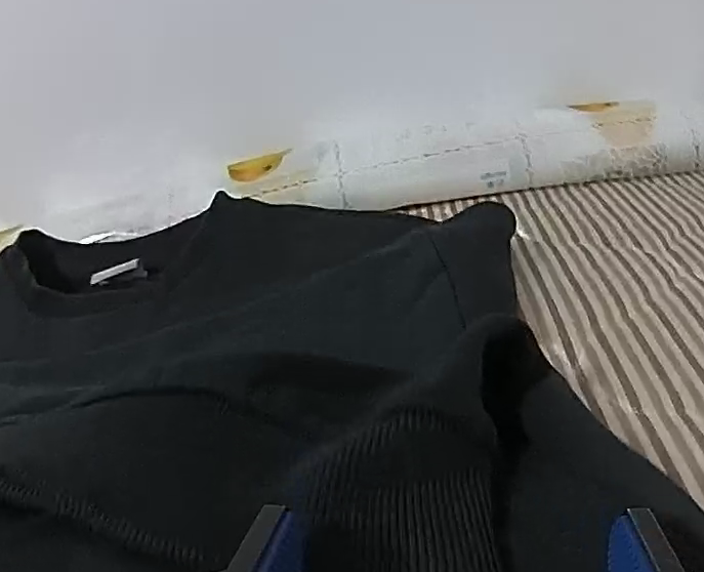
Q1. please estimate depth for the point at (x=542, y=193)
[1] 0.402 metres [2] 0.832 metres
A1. [1] 0.402 metres

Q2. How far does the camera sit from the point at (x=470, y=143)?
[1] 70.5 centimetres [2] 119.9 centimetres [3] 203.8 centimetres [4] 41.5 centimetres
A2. [4] 41.5 centimetres

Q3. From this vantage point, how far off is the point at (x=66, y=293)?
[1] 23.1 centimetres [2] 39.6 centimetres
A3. [2] 39.6 centimetres

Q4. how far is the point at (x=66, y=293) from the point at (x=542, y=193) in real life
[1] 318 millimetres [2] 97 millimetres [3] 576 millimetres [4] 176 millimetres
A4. [1] 318 millimetres

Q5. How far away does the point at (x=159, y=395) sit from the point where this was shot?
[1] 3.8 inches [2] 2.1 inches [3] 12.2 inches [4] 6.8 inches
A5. [4] 6.8 inches

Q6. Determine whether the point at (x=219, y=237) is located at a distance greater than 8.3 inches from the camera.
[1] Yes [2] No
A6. [1] Yes

